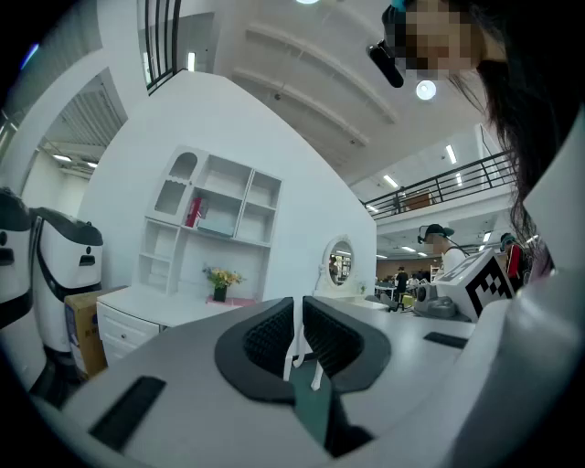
Q: what is distance of point 382,297 to the camera
(in metres) Answer in a sentence.
A: The z-distance from the camera to point 382,297 is 2.13 metres.
Q: What's the camera depth reading for point 324,132 in metres? Answer in a sentence.
A: The distance between the lens and point 324,132 is 4.50 metres.
Q: Less than 0.7 metres between the lens and point 224,182? (Y/N)
A: N.
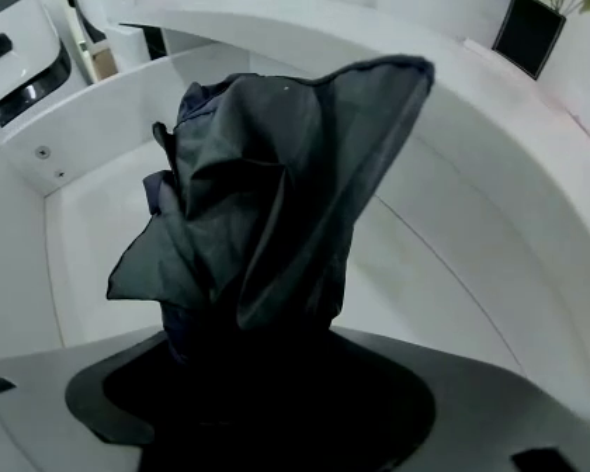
Q: what is distance of the dark folded umbrella located at 259,188 to the camera
(in metres) Answer in a sentence.
A: The z-distance from the camera to the dark folded umbrella located at 259,188 is 0.07 metres.
Q: What's the camera depth reading for point 200,261 in metres? Answer in a sentence.
A: The distance between the lens and point 200,261 is 0.07 metres.
Q: Less than 0.2 metres between the lens and point 235,261? (Y/N)
A: Y.
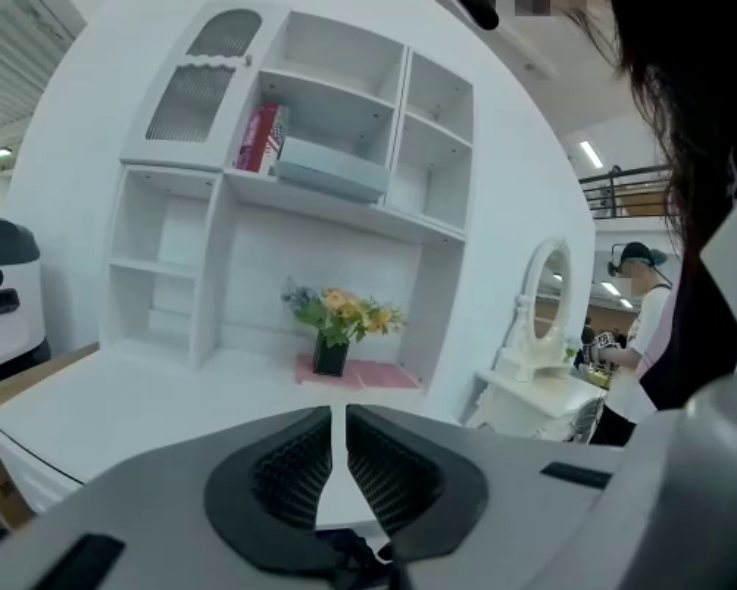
Q: what is distance of the flower vase located at 333,339 to the camera
(in metres) Answer in a sentence.
A: The z-distance from the camera to the flower vase located at 333,339 is 0.55 metres.
Q: What's the camera depth reading for point 459,133 in metres? Answer in a sentence.
A: The distance between the lens and point 459,133 is 0.70 metres.
Q: Less than 0.4 metres between the lens and point 227,362? (Y/N)
A: N.
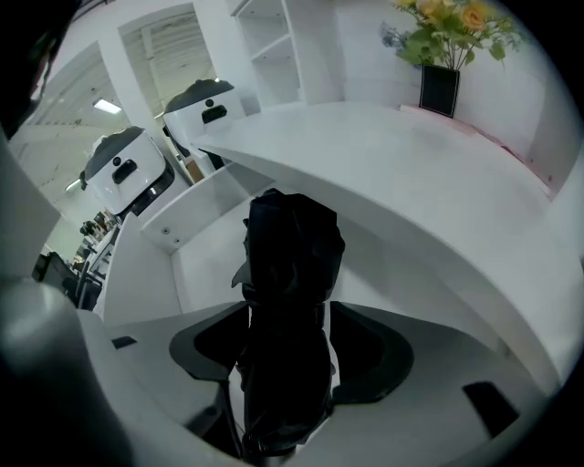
Q: what is distance of point 223,310 to the camera
(in metres) Answer in a sentence.
A: The z-distance from the camera to point 223,310 is 0.07 metres.
Q: What's the camera depth reading for point 190,315 in metres? Answer in a sentence.
A: The distance between the lens and point 190,315 is 0.06 metres.
